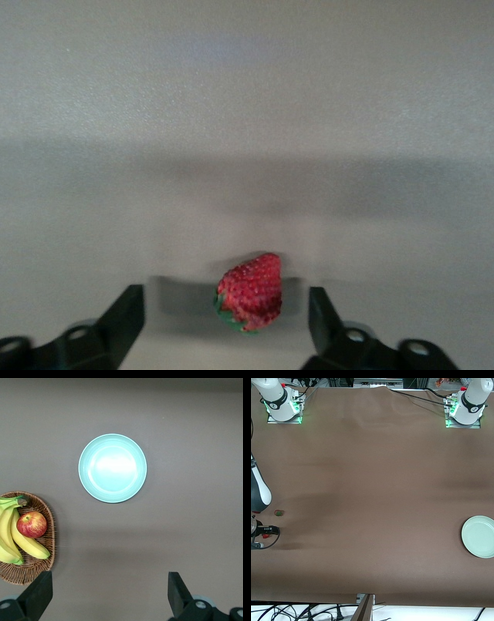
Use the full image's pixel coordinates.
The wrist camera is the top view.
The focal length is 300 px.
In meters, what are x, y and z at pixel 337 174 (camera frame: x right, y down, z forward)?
(0.042, -0.006, 0.144)

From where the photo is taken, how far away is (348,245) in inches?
5.87

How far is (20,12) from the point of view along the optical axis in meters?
0.138

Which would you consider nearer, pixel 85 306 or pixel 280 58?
pixel 280 58

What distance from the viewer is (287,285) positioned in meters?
0.153

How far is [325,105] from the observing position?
13.9 centimetres

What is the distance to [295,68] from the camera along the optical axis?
0.138 meters

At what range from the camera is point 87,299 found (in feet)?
0.517

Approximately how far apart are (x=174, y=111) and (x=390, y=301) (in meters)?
0.145

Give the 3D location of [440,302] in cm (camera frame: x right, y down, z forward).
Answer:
(9.8, 6.0, 15.2)

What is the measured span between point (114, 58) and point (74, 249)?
0.099 metres

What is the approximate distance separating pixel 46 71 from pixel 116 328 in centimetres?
12.2

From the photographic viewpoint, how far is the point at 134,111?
0.143 meters

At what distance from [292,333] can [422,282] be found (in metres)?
0.072

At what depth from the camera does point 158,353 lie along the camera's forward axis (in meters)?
0.161
